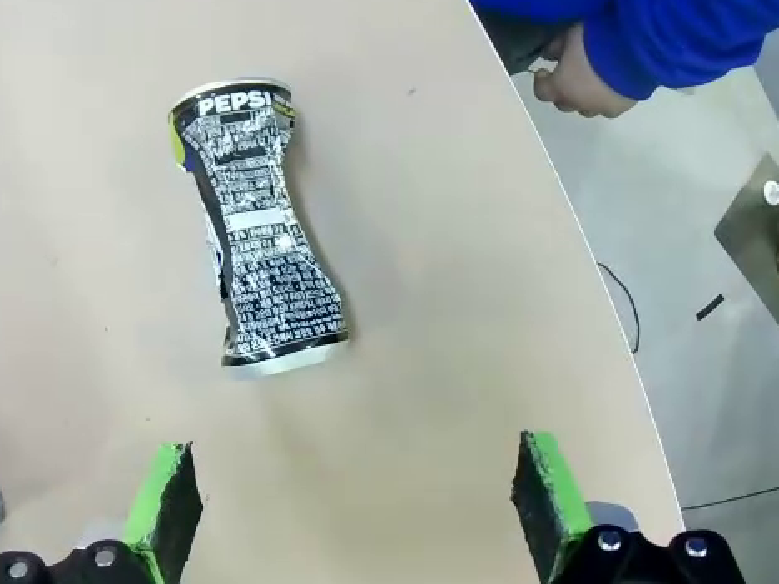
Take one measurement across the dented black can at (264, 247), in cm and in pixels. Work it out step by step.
True size ≈ 10.7 cm
Opposite edges: (227, 83), (292, 370)
Size in the image = √((292 − 227)² + (370 − 83)²) = 294 px
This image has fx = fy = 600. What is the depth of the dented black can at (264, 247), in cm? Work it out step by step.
Distance from the camera = focal length × true size ÷ size in the image = 600 × 10.7 ÷ 294 = 21.8 cm
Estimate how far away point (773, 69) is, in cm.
117.9
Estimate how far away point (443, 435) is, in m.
0.260
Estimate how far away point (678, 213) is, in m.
1.159
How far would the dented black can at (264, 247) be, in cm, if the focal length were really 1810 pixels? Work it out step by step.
Distance from the camera = focal length × true size ÷ size in the image = 1810 × 10.7 ÷ 294 = 65.9 cm
